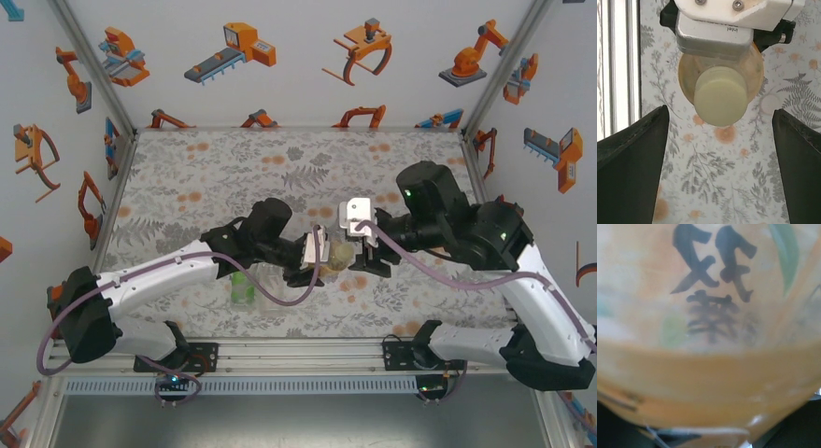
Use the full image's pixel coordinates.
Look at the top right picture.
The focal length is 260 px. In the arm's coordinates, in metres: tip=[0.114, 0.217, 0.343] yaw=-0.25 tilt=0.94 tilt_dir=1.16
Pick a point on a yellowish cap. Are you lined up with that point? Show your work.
Yellowish cap: pixel (720, 100)
Going straight down, the gripper lands at: (719, 114)
Offset right in the image ≈ 0.000 m
Offset up in the image ≈ 0.008 m
Image right, in the arm's axes = (cos(yaw), sin(yaw)) = (cos(-0.25), sin(-0.25)) = (0.969, -0.247)
Image up, in the arm's axes = (-sin(yaw), cos(yaw)) = (0.247, 0.969)
Move = offset right · image right + offset up · image up = 0.000 · (0.969, -0.247) + 0.008 · (0.247, 0.969) = (0.002, 0.008) m
New position = tip + move = (0.114, 0.217) + (0.002, 0.008) = (0.116, 0.225) m
Length of the move = √(0.002² + 0.008²) = 0.008 m
Lined up (within 0.02 m)? 0.008 < 0.02, so yes
